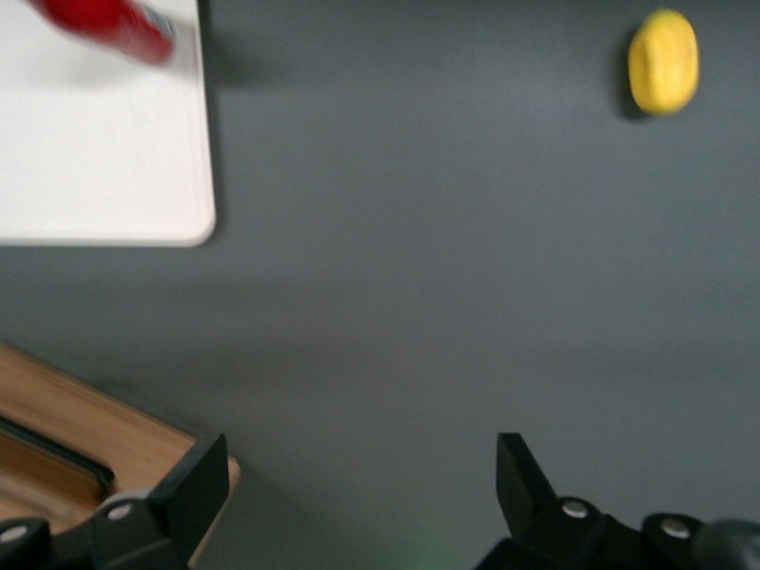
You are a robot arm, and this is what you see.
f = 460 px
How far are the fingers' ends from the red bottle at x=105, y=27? 367 mm
